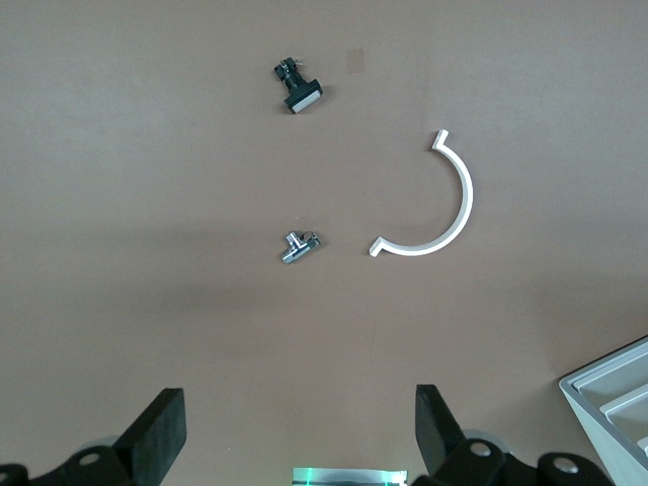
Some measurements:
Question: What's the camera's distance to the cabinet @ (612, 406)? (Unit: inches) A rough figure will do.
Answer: Maybe 20 in.

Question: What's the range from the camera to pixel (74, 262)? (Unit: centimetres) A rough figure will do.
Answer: Somewhere near 59 cm.

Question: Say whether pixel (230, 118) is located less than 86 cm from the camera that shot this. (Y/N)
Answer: Y.

